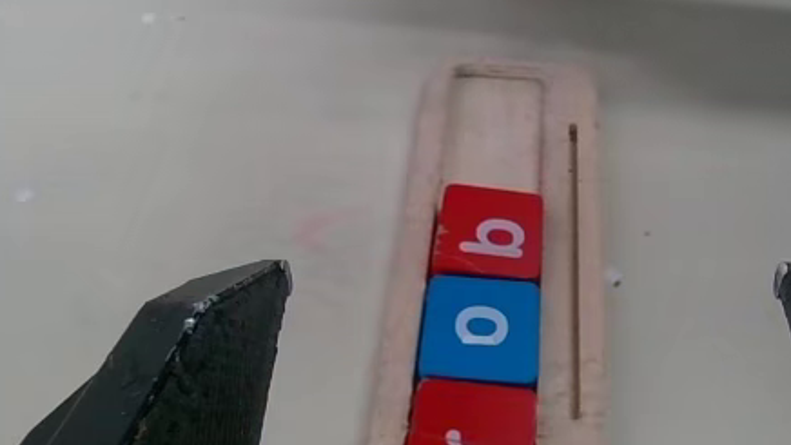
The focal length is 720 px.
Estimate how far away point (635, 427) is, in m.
0.182
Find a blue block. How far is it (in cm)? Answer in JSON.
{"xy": [479, 322], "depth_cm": 19.2}
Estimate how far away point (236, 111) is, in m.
0.237
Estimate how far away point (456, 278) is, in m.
0.200
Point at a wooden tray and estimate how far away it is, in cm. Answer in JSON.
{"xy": [499, 122], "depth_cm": 23.9}
